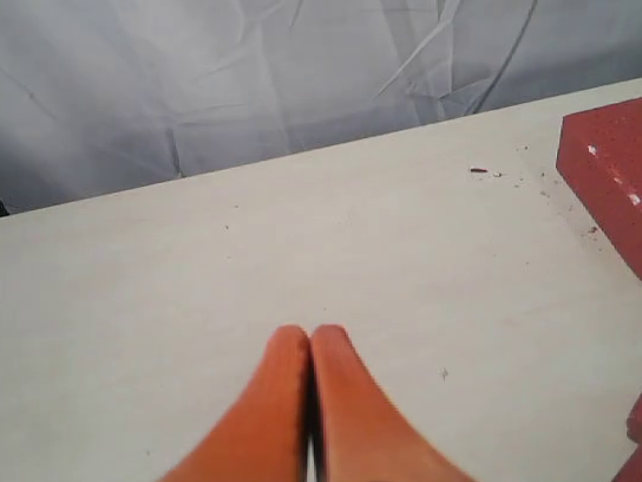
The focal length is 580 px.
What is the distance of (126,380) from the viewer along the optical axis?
376mm

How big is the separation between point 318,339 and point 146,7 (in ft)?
1.371

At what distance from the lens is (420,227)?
0.428 m

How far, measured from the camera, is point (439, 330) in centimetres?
36.8

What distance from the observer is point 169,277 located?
43.2cm

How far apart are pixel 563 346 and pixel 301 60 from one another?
30.8 cm

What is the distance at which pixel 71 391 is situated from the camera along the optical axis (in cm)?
37.8

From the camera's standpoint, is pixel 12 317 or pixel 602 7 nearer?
pixel 12 317

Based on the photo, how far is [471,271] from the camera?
0.395 m

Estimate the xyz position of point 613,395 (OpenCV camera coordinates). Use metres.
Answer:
(0.157, 0.083, 0.326)

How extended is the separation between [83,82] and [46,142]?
81 millimetres

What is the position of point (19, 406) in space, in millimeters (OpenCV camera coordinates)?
(-193, 106, 375)

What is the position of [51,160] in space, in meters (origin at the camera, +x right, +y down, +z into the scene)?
(-0.259, -0.078, 0.552)

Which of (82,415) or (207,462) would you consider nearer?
(207,462)

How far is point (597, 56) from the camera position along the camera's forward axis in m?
0.536

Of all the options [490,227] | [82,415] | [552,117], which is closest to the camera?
[82,415]

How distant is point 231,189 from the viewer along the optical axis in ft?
1.603

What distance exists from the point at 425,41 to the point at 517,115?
0.330ft

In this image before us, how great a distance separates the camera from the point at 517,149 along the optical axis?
47.0 cm

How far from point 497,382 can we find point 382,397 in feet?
0.896

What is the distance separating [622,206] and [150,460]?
0.319m

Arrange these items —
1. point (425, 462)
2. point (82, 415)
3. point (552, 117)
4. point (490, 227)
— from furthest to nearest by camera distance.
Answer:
point (552, 117), point (490, 227), point (82, 415), point (425, 462)
